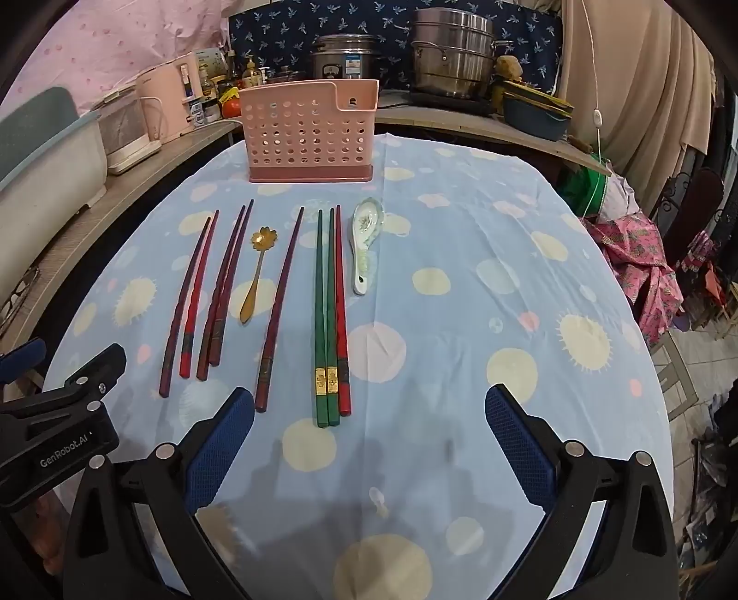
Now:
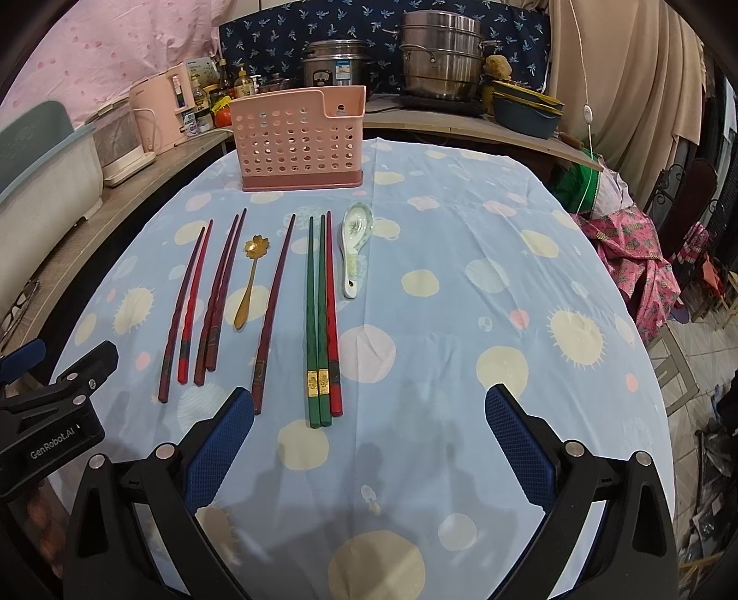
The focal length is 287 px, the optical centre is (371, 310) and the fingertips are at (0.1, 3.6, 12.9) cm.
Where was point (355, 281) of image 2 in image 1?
[365, 277]
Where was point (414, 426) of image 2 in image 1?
[420, 427]
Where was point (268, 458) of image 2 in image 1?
[266, 453]
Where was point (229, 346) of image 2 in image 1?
[234, 340]
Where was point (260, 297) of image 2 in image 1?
[266, 290]
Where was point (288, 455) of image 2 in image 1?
[293, 455]
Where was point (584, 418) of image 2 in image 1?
[589, 421]
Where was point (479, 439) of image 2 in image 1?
[481, 439]
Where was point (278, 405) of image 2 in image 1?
[284, 403]
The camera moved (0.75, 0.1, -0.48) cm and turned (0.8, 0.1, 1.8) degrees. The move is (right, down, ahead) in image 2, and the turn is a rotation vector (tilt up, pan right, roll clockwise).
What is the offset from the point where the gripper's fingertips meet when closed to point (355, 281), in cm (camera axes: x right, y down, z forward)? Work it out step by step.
In image 1: (365, 277)
Lens distortion: small
Corrected for the turn = (365, 277) rotated by (-0.8, -0.1, -1.8) degrees = (364, 281)
Disparity in x = 364 - 355 = 9 px, too small to triangulate
Depth ≈ 25.2 cm
Right of the camera = (x - centre x) * depth / focal length = (355 - 371) * 25.2 / 287 = -1.4 cm
Down from the camera = (y - centre y) * depth / focal length = (281 - 310) * 25.2 / 287 = -2.5 cm
From the fingertips = (right, down, depth) - fingertips = (-1.4, -2.5, 25.2) - (0.1, 3.6, 12.9) = (-1.5, -6.1, 12.3) cm
Between the fingers? no
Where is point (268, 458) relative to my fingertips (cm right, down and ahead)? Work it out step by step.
In image 1: (266, 453)
Lens distortion: too large to triangulate
Depth ≈ 15.5 cm
Right of the camera ≈ -6.5 cm
Down from the camera ≈ 9.3 cm
From the fingertips = (right, down, depth) - fingertips = (-6.5, 9.3, 15.5) - (0.1, 3.6, 12.9) = (-6.6, 5.7, 2.6) cm
Between the fingers? no
